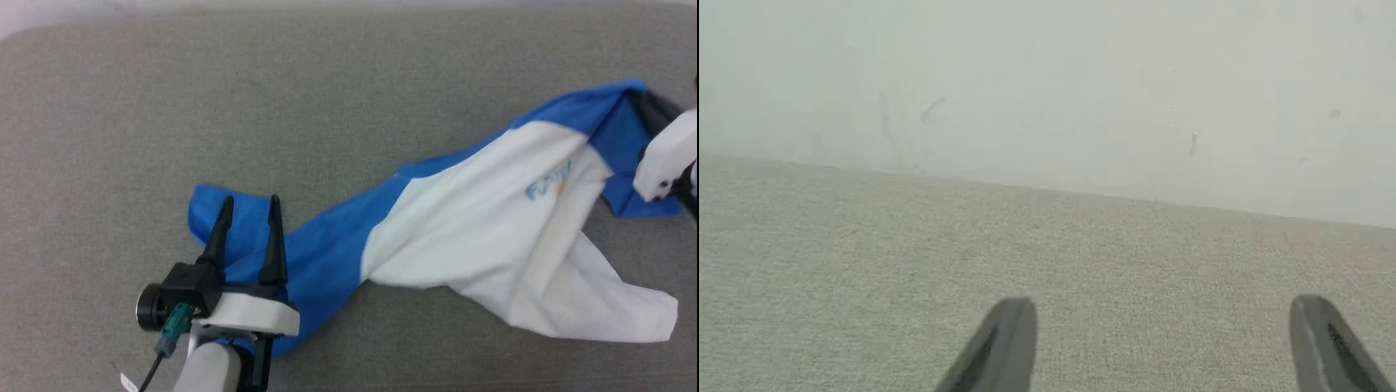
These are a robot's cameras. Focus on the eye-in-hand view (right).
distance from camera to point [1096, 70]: 56.3 cm
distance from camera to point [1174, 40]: 54.6 cm
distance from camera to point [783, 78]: 58.6 cm
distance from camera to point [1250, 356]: 27.8 cm
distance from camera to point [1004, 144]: 60.1 cm
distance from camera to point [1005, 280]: 32.7 cm
